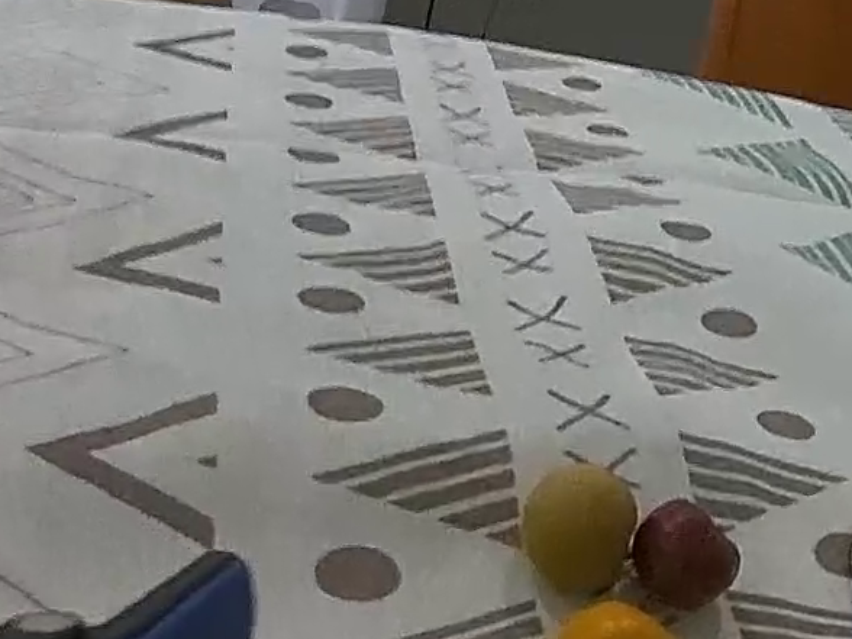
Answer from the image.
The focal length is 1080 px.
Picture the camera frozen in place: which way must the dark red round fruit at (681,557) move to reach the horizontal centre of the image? left
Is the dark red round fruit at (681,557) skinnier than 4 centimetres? yes
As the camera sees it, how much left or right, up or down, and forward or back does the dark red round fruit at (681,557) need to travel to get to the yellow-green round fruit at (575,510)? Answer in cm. 2.3 centimetres to the left / 1.0 centimetres up / 0.1 centimetres forward
